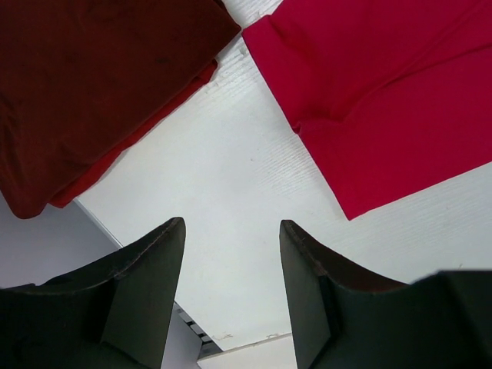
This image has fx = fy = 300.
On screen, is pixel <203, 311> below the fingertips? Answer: yes
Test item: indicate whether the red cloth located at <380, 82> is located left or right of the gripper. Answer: right
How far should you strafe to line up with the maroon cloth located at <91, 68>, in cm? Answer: 12.1 to the left
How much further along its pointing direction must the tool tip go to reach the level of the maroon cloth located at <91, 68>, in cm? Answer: 15.1
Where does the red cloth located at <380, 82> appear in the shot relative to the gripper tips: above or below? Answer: above
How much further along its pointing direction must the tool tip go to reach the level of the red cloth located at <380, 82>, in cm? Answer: 14.5
